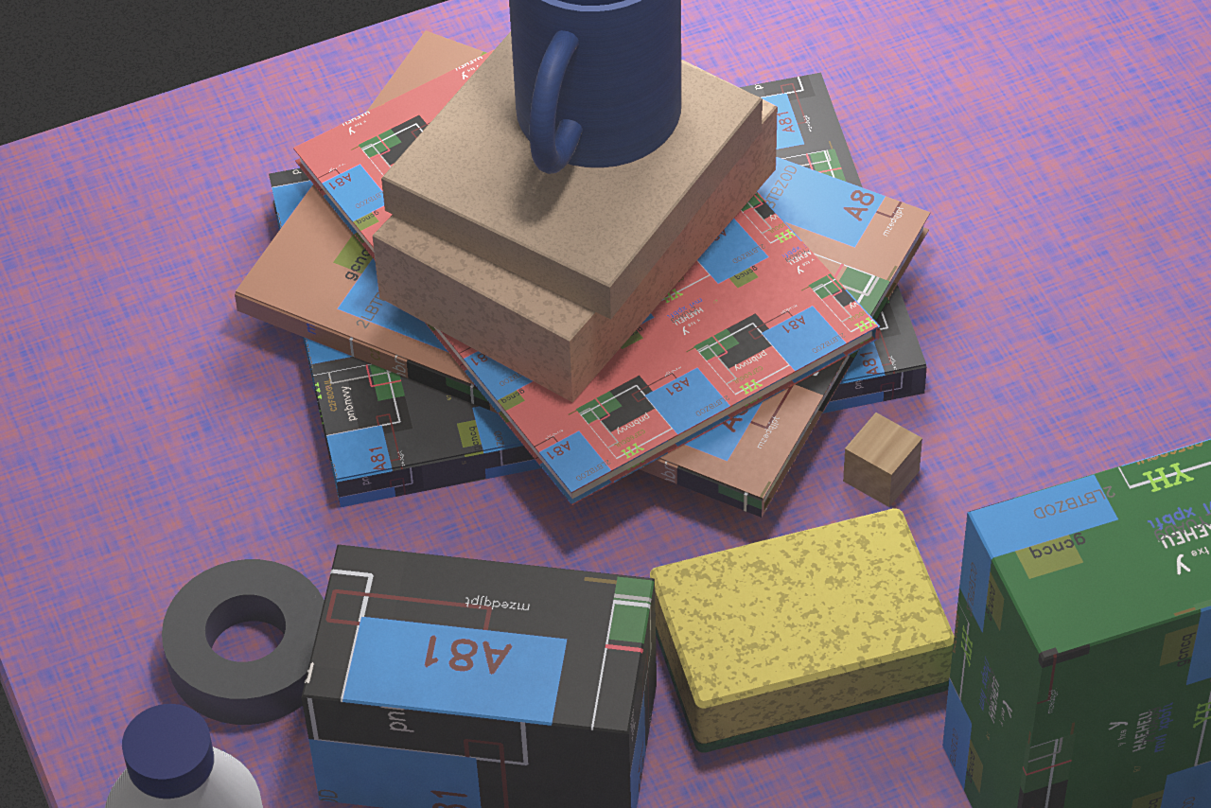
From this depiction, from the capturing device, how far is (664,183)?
4.513 ft

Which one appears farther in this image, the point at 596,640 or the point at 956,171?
the point at 956,171

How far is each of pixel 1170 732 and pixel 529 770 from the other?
23.8 centimetres

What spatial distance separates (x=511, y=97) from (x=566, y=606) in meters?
0.236

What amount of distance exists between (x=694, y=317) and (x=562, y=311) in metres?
0.074

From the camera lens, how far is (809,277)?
1.426 metres

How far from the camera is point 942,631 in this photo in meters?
1.324

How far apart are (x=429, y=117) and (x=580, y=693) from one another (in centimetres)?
32.8

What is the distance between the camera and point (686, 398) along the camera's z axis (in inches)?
54.68

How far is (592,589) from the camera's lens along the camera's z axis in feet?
4.233

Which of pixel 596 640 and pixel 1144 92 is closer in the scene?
pixel 596 640

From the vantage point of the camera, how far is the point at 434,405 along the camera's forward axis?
141.7cm

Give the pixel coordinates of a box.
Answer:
(479,683)

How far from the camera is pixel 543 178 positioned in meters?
1.378

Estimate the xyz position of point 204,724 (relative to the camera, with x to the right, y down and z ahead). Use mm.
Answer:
(-137, 109, 1165)

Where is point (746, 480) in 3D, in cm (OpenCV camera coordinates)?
(5.7, 3.1, 137.5)

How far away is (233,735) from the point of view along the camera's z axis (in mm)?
1344

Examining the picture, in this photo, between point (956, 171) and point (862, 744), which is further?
point (956, 171)
